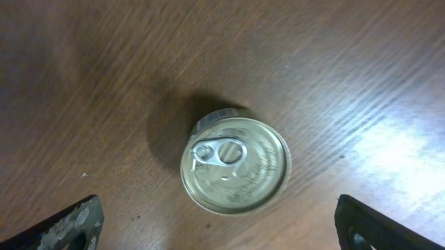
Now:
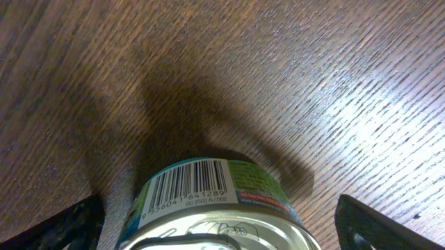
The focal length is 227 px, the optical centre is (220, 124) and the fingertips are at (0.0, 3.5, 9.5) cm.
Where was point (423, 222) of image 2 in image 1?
[346, 161]
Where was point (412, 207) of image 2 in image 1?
[338, 150]
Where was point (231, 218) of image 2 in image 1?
[236, 125]
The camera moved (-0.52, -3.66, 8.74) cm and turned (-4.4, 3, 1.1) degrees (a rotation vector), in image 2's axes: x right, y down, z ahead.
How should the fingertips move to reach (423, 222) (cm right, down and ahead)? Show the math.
In image 1: (346, 161)
Lens distortion: small
With the camera's turn undone = (346, 161) rotated by (4.4, -3, -1.1) degrees = (330, 140)
Shift in x = 330 - 423 = -93 px
Pixels from centre = 330 - 220 = 110 px
Depth = (focal length * move right - pixels from centre * move ahead) / shift = (227 * (-0.52) - 110 * 8.74) / (-93) = (-118.04 - 961.4) / (-93) = -1079.44 / (-93) = 11.6 cm
Right of the camera: about 10.5 cm
Down from the camera: about 5.1 cm
From the fingertips = (right, down, depth) - fingertips = (10.5, 5.1, 11.6) - (0.0, 3.5, 9.5) = (10.5, 1.6, 2.1) cm
If I closed now, would that point be between the fingertips? no
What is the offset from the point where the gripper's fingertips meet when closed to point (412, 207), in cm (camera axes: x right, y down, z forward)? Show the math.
In image 1: (338, 150)
Lens distortion: small
With the camera's turn undone = (338, 150) rotated by (4.4, -3, -1.1) degrees = (323, 130)
Shift in x = 323 - 412 = -89 px
Pixels from centre = 323 - 220 = 103 px
Depth = (focal length * move right - pixels from centre * move ahead) / shift = (227 * (-0.52) - 103 * 8.74) / (-89) = (-118.04 - 900.22) / (-89) = -1018.26 / (-89) = 11.4 cm
Right of the camera: about 9.8 cm
Down from the camera: about 4.3 cm
From the fingertips = (right, down, depth) - fingertips = (9.8, 4.3, 11.4) - (0.0, 3.5, 9.5) = (9.8, 0.8, 1.9) cm
If I closed now, would that point be between the fingertips? no
